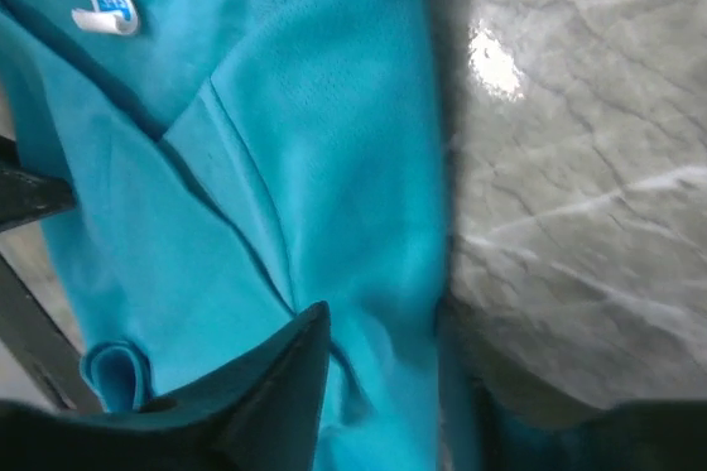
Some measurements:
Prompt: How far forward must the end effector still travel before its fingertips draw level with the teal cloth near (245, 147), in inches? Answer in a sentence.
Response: Along where the gripper points, the separation between its tips and the teal cloth is 1.7 inches.

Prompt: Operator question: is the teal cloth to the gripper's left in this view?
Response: Yes.

